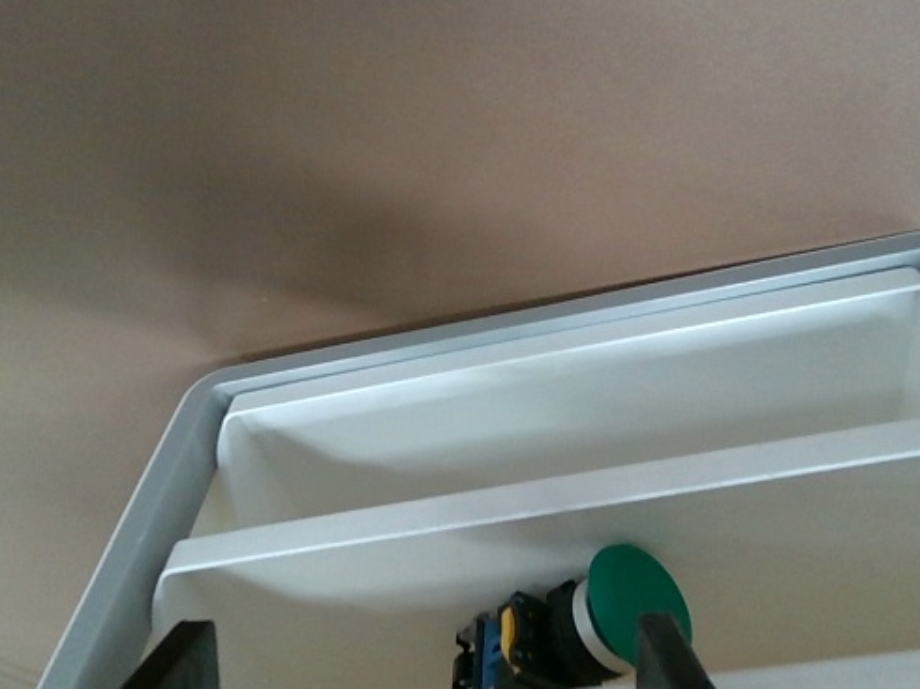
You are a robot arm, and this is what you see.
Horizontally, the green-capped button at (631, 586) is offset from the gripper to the right.
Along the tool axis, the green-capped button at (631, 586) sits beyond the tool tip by 1.8 inches.
